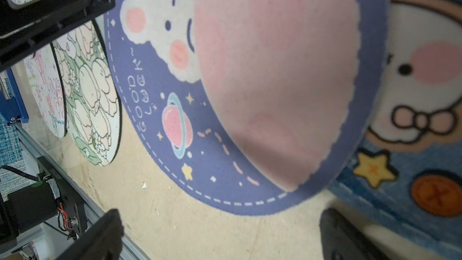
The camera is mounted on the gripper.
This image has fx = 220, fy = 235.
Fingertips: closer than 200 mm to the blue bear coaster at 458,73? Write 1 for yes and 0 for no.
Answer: 1
